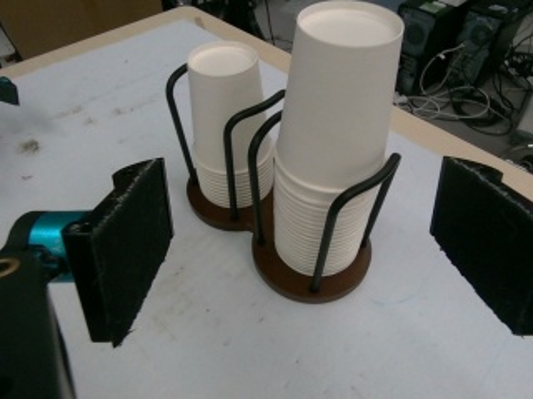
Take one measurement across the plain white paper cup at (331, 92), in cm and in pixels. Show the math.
Actual span ≈ 5.6 cm
Edge pixels: (287, 86), (391, 101)
Apparent span = √((391 − 287)² + (101 − 86)²) = 105 px
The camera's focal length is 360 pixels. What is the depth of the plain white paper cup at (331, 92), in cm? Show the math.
Depth = focal length × actual span / apparent span = 360 × 5.6 / 105 = 19.2 cm
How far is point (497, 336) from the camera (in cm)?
28.1
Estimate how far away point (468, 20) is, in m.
1.45
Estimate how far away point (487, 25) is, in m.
1.42
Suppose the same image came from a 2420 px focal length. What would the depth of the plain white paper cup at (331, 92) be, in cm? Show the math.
Depth = focal length × actual span / apparent span = 2420 × 5.6 / 105 = 129.1 cm
